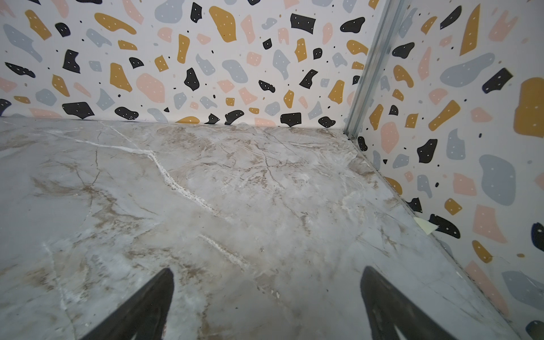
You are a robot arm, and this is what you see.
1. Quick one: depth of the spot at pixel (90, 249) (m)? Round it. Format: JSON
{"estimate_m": 0.20}
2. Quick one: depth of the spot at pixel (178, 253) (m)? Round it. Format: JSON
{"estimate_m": 0.21}
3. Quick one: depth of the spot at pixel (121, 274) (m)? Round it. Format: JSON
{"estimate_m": 0.19}
